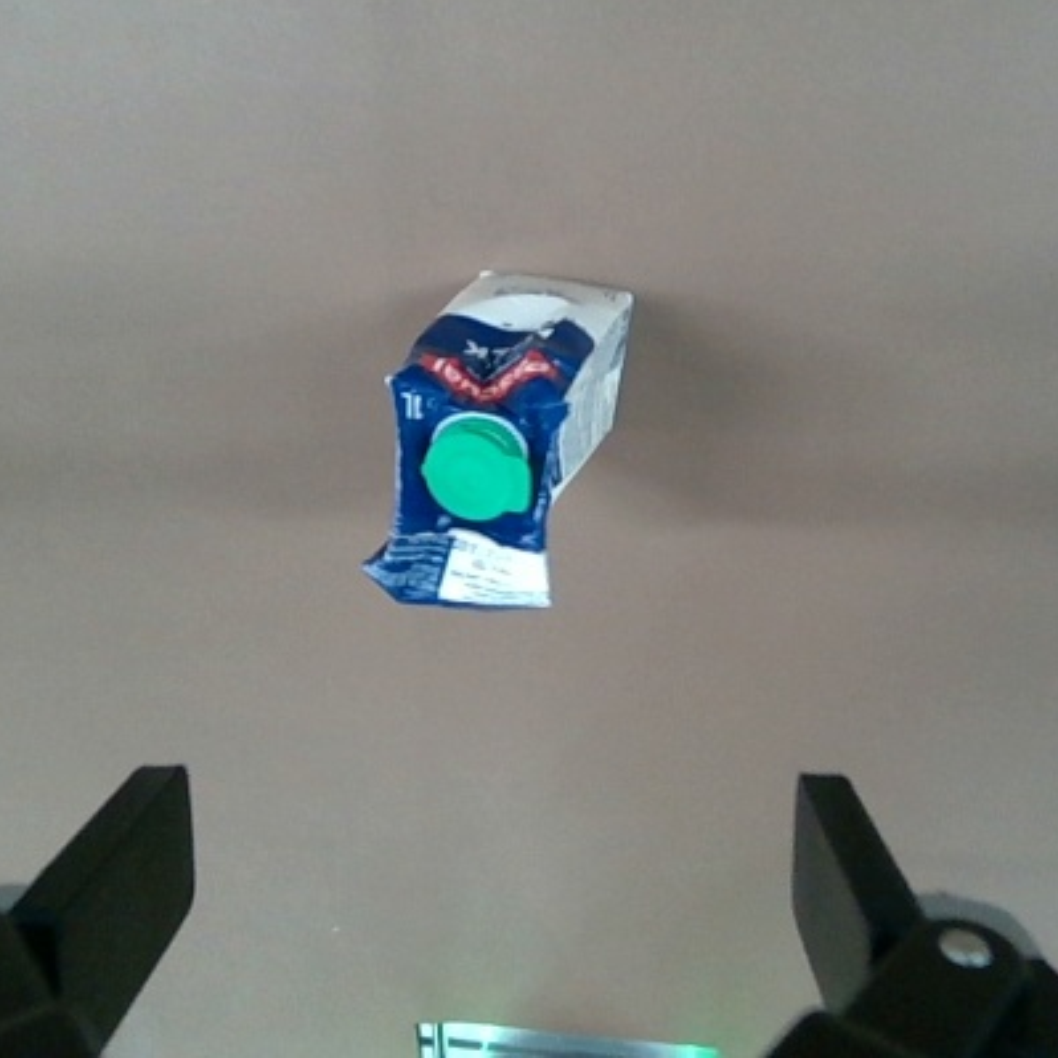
Planning a pinch grasp on the green cap at pixel (478, 454): how wide is it? Reply in plain English.
Answer:
The real-world width of the green cap at pixel (478, 454) is close to 3.4 centimetres.
I'd like the distance from the camera to the green cap at pixel (478, 454). Reply in plain English.
Answer:
The distance between the lens and the green cap at pixel (478, 454) is 32.2 centimetres.
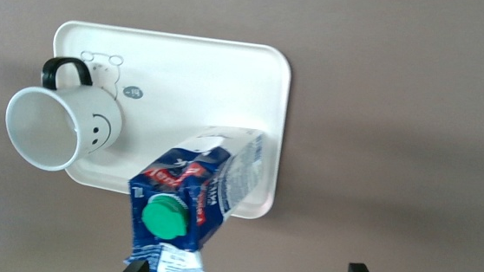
Planning a pinch grasp on the white cup at pixel (55, 126): how wide is it? Reply in plain English.
Answer:
The real-world width of the white cup at pixel (55, 126) is close to 11.8 centimetres.
I'd like the distance from the camera to the tray at pixel (174, 83). Reply in plain English.
Answer:
The distance between the lens and the tray at pixel (174, 83) is 42.6 centimetres.
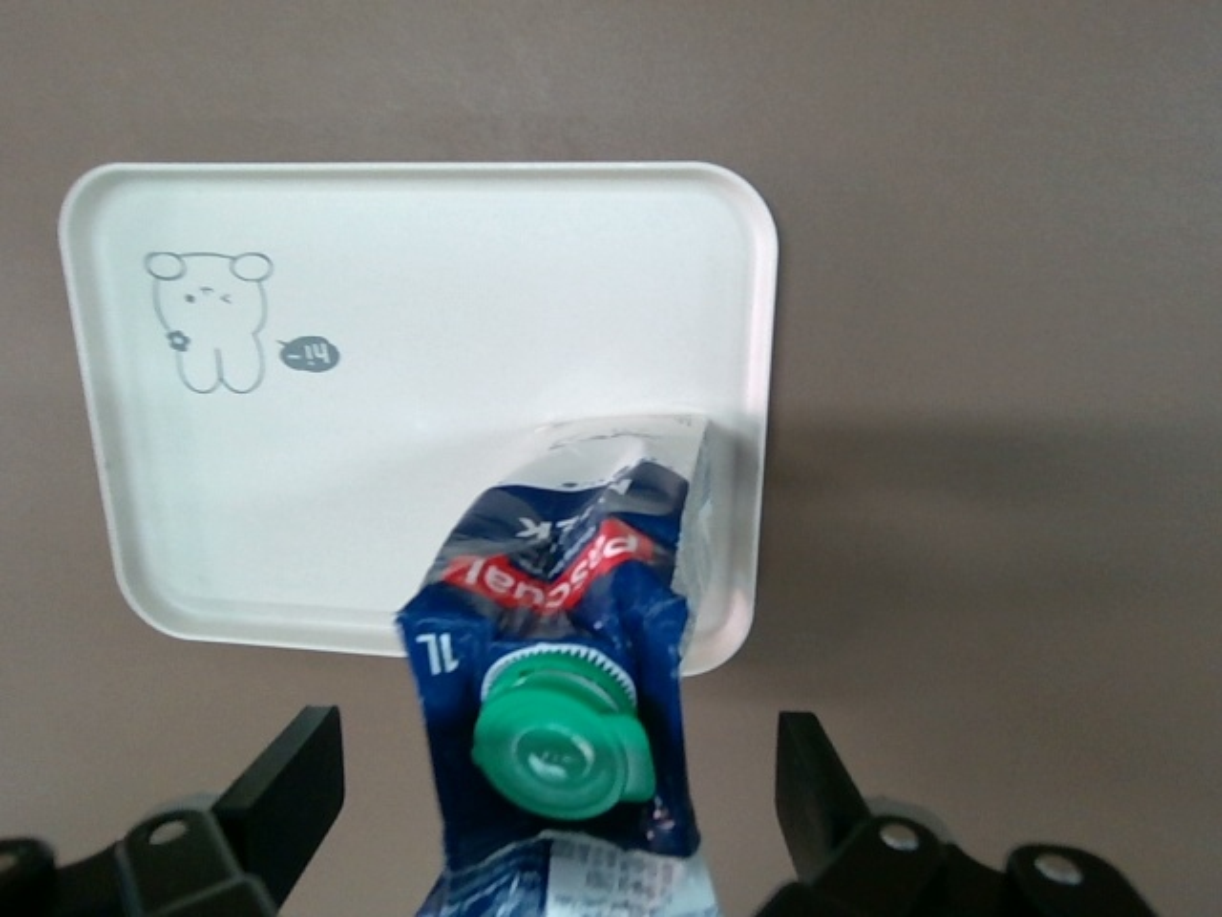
I'd like the distance from the camera to the green cap at pixel (562, 744). Reply in plain English.
Answer:
The distance between the lens and the green cap at pixel (562, 744) is 14.0 centimetres.
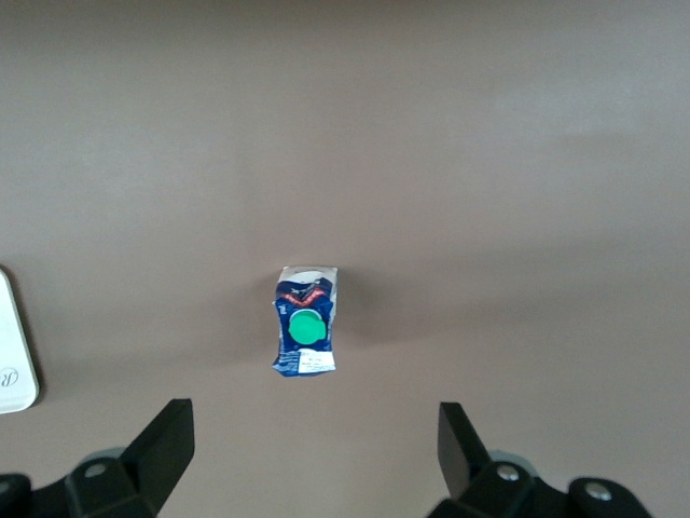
I'd like the distance from the camera to the green cap at pixel (307, 328). Reply in plain English.
Answer:
The distance between the lens and the green cap at pixel (307, 328) is 40.5 centimetres.
